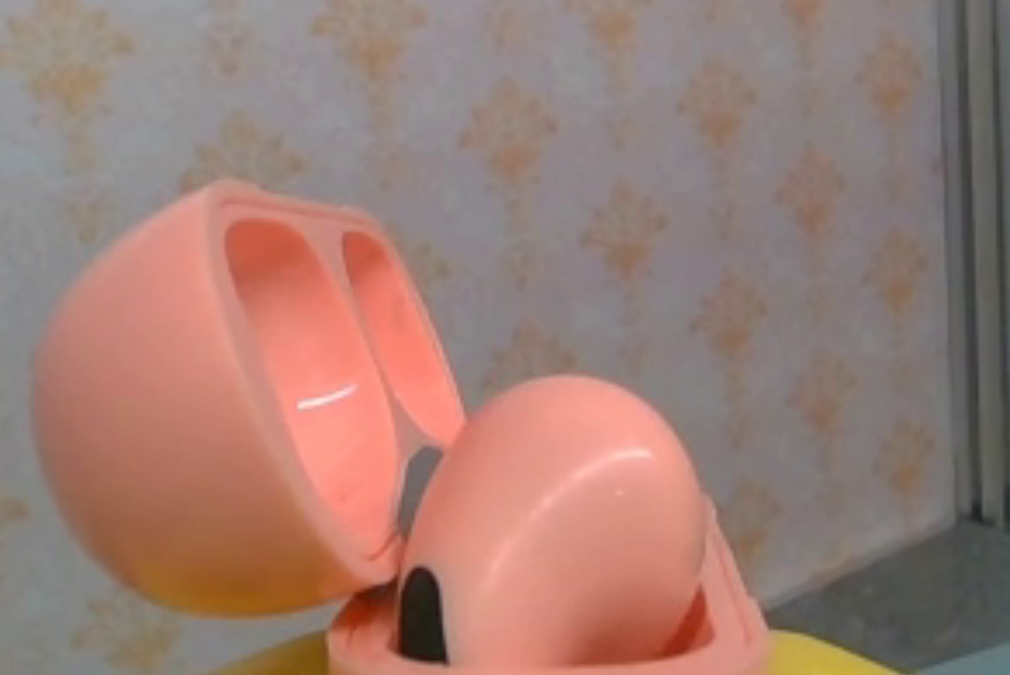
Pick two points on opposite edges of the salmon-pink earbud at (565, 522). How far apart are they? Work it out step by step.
Physical size ≈ 1.5 cm
Endpoints: (413, 522), (707, 522)
Apparent size = 707 − 413 = 294 px
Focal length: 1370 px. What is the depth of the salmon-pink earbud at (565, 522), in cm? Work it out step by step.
Distance = focal length × physical size ÷ apparent size = 1370 × 1.5 ÷ 294 = 7.0 cm
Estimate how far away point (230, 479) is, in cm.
5.9
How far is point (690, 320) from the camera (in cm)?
76.8
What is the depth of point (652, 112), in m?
0.74
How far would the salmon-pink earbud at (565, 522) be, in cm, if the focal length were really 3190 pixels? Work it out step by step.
Distance = focal length × physical size ÷ apparent size = 3190 × 1.5 ÷ 294 = 16.3 cm
